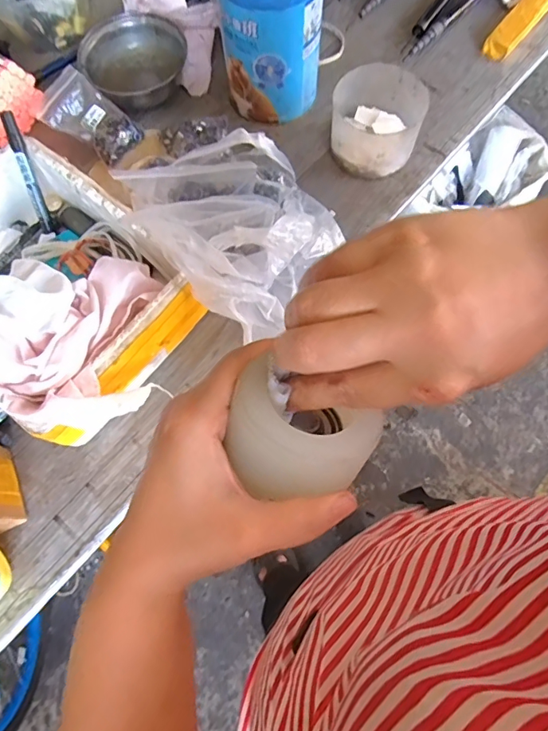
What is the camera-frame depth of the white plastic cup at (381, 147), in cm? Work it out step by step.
Edge pixels: (378, 62), (378, 179)
Actual size parallel to the image plane ≈ 15.1 cm
Size in pixels = 179 − 62 = 117 px
Focal length ≈ 470 px
Depth = focal length × actual size ÷ size in pixels = 470 × 15.1 ÷ 117 = 60.7 cm
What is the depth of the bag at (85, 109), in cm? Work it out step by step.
Edge pixels: (49, 86), (127, 153)
Actual size parallel to the image plane ≈ 13.6 cm
Size in pixels = √((127 − 49)² + (153 − 86)²) = 103 px
Depth = focal length × actual size ÷ size in pixels = 470 × 13.6 ÷ 103 = 62.1 cm
